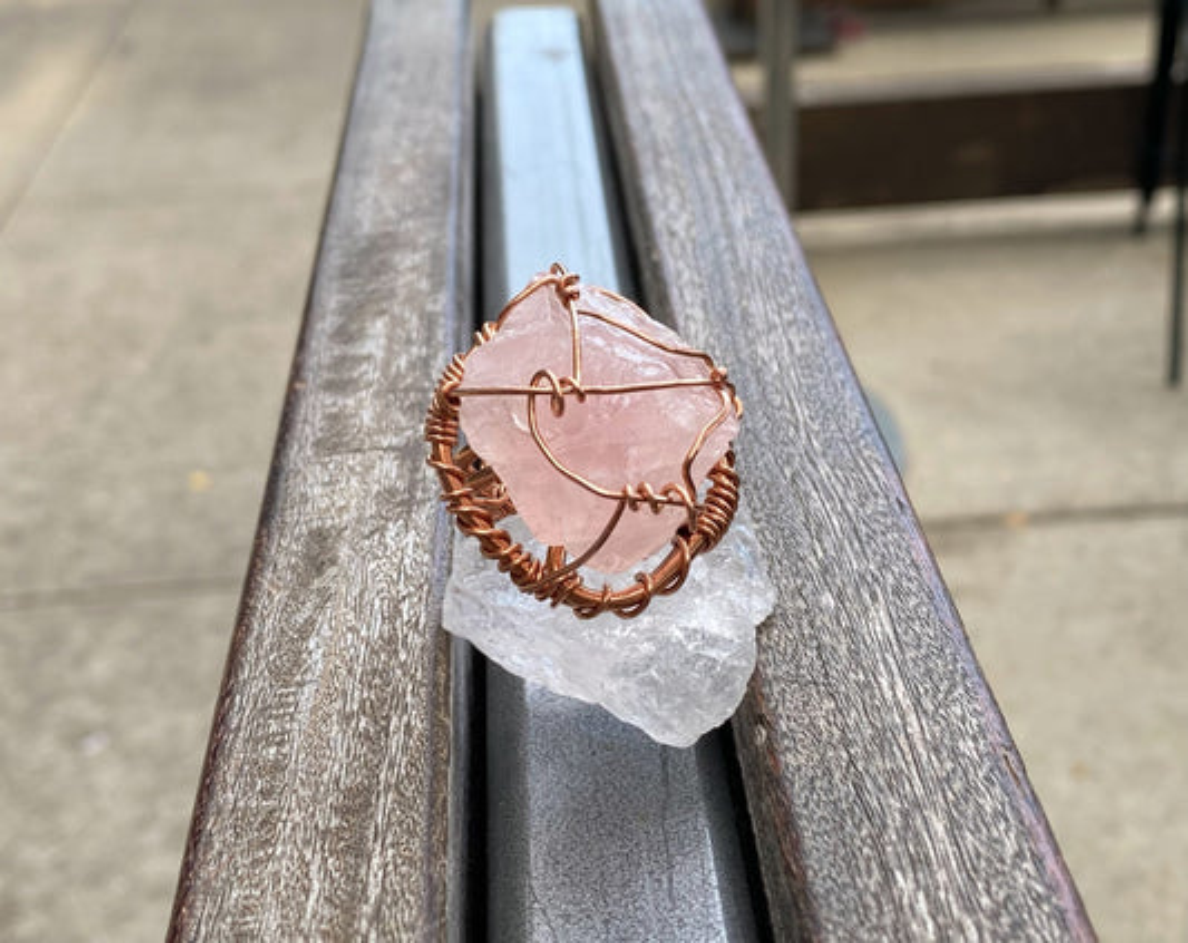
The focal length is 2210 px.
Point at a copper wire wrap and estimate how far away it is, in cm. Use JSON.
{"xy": [493, 500], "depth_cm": 30.0}
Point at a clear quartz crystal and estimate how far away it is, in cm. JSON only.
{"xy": [627, 654], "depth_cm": 28.5}
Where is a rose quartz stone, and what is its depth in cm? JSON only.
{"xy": [591, 424], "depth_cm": 28.0}
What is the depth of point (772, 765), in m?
0.273
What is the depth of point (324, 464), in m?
0.333
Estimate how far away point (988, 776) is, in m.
0.270
